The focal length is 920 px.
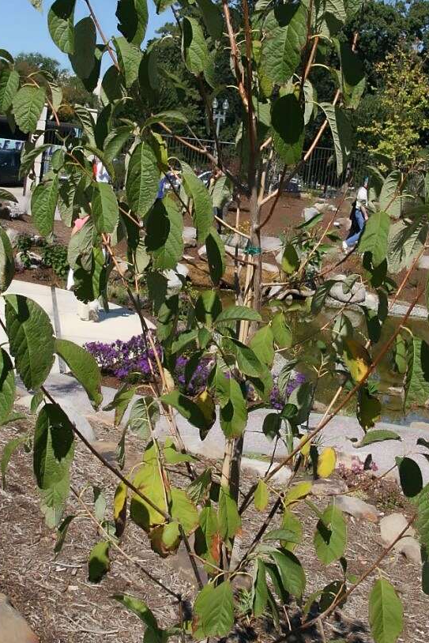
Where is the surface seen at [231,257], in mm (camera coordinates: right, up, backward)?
(44, 167, -2399)

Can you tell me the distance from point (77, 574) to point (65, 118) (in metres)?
2.48

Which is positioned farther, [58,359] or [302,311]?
[58,359]

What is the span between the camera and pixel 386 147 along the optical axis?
8.90 feet

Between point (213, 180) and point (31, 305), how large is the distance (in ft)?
3.52

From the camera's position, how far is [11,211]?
58.5 ft

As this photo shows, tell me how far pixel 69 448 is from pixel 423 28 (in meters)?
46.4

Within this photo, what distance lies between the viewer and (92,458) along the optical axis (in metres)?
5.84

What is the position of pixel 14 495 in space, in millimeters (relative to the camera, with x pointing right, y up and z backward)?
(-1025, -887, -4841)

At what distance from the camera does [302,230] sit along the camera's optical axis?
265 centimetres

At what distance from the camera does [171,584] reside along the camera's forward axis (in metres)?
4.29

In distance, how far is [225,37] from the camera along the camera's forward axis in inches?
89.1

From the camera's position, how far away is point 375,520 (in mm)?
5833

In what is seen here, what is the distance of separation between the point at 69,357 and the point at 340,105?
3.16 ft

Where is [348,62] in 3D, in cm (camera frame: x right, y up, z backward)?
(29, 56, -196)

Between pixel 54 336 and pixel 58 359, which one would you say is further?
pixel 58 359

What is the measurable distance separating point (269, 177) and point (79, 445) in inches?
156

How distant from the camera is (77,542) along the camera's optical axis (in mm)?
4531

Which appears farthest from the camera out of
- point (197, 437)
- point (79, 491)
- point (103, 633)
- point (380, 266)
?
point (197, 437)

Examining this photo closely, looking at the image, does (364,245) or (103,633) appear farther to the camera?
(103,633)

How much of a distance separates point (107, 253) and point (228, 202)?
1.65 feet

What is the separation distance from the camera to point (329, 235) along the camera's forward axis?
105 inches

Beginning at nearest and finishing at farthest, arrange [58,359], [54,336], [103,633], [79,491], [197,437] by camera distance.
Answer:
[54,336] → [103,633] → [79,491] → [197,437] → [58,359]
